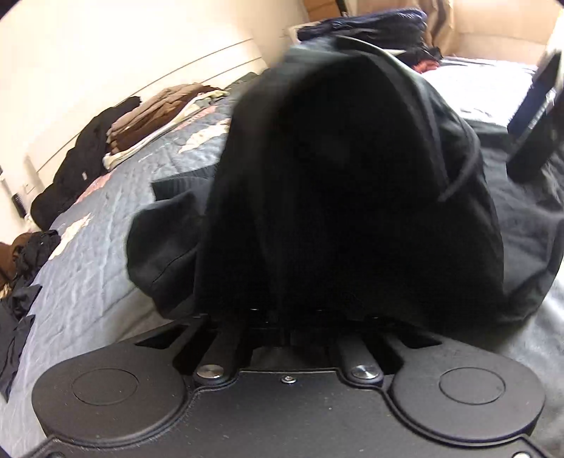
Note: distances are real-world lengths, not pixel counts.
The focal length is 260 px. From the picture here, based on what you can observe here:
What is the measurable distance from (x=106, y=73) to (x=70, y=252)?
54.63 inches

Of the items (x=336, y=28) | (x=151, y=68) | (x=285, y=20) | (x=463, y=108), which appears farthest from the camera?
(x=285, y=20)

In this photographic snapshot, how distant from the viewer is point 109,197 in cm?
60.6

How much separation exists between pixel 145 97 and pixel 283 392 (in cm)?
172.6

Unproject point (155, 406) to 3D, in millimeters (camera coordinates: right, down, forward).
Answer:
(-30, 39, 44)

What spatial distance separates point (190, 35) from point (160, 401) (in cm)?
188.1

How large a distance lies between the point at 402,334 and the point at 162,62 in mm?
1793

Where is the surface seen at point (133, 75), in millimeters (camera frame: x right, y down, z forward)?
(-951, -958, 1184)

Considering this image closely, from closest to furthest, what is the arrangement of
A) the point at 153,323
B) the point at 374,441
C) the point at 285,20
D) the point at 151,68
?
1. the point at 374,441
2. the point at 153,323
3. the point at 151,68
4. the point at 285,20

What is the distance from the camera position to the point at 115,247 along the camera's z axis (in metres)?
0.331

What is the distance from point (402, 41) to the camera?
18.15 inches

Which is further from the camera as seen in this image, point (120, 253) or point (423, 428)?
point (120, 253)

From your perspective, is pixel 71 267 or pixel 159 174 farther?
pixel 159 174

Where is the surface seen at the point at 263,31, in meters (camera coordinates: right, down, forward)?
(-0.187, -1.432, 1.468)

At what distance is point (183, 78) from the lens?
1.344 m

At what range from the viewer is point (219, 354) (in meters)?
0.066

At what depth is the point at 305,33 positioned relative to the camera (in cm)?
65.7

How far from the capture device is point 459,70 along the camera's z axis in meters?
0.438

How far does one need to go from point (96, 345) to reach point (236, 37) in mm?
1876

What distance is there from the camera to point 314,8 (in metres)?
1.389

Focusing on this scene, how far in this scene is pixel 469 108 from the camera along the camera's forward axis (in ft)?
0.914

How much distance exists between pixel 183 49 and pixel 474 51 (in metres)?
1.676

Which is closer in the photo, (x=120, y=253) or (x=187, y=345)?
(x=187, y=345)
